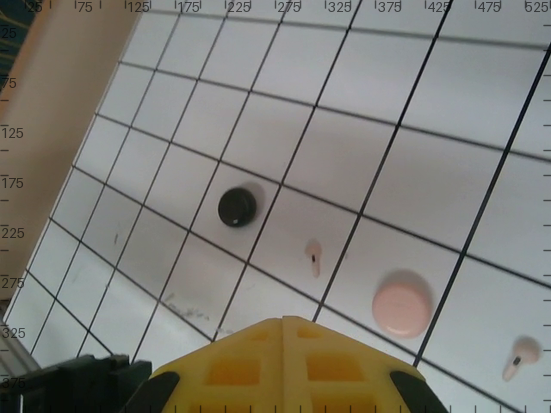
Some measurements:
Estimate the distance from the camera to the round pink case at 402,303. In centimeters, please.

29.5

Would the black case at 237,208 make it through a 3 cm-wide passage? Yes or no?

No.

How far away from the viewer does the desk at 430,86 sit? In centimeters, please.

34.3

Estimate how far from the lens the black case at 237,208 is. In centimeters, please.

39.8

